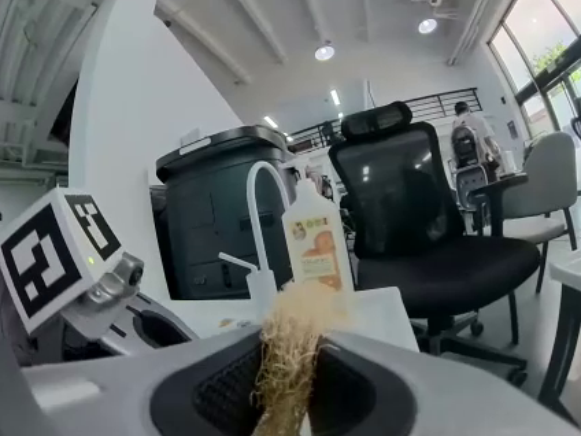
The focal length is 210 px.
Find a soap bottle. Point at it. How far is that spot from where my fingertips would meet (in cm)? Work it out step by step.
Where the fingertips would meet: pixel (278, 320), depth ≈ 10.7 cm
Soap bottle: pixel (311, 222), depth ≈ 33.9 cm
Ahead = object depth − fingertip depth = 33.9 − 10.7 = 23.2 cm
Right of the fingertips ≈ 4.0 cm
Down from the fingertips ≈ -5.4 cm
Total distance = √(ahead² + right² + down²) = √(23.2² + 4.0² + (-5.4)²) = 24.2 cm
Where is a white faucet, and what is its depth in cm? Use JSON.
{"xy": [262, 284], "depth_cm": 39.0}
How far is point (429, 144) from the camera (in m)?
0.82
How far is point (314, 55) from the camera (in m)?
4.54
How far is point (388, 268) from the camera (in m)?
0.64
